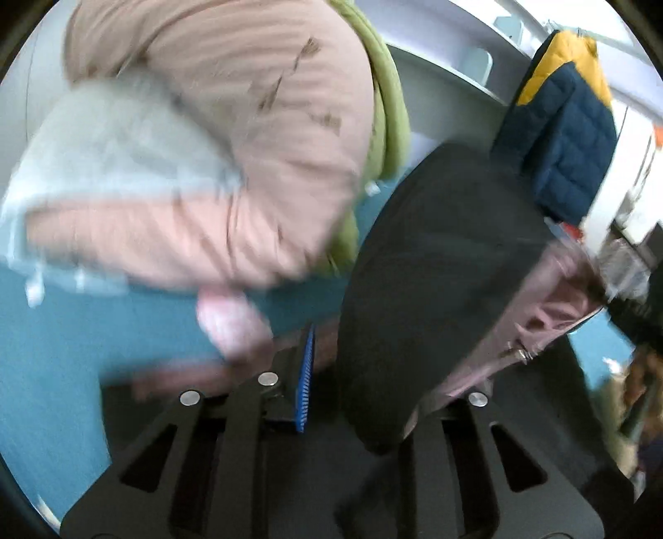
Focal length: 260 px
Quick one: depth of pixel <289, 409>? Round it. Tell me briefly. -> Relative to the camera, pixel <289, 409> sits at a depth of 0.07 metres.
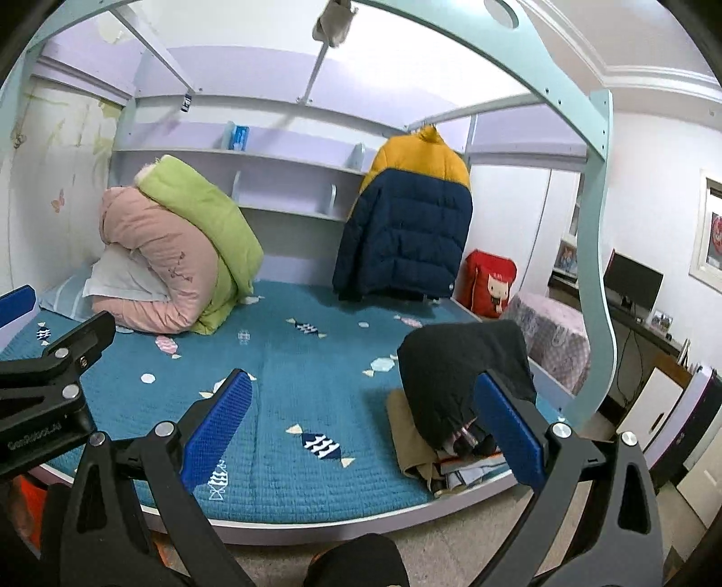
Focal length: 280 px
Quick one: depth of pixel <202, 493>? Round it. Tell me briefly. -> Relative to the camera, pixel <202, 493> sits at a depth of 0.35 metres.
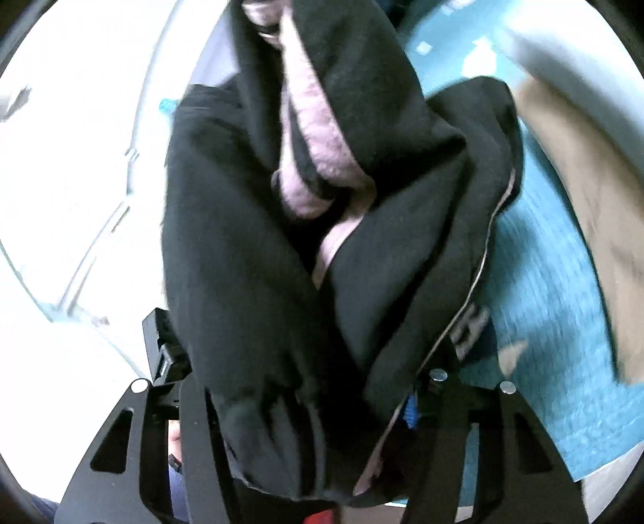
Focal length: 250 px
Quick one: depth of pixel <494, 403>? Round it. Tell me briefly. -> Relative to the camera, pixel <494, 403> sits at a depth of 0.06 metres.
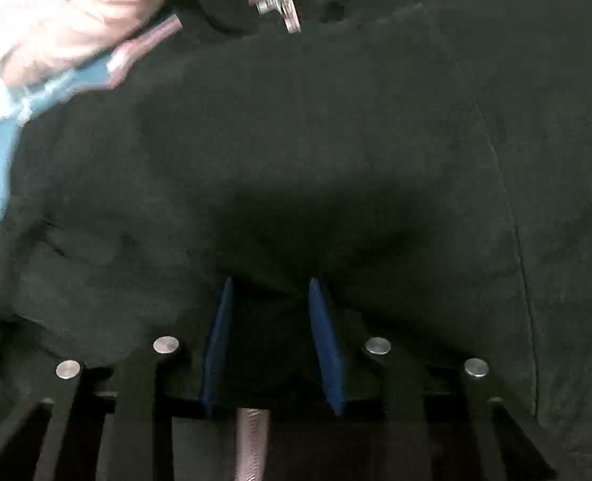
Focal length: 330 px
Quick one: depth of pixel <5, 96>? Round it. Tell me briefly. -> Relative to the camera, pixel <5, 96> sits at a depth of 0.44 metres.
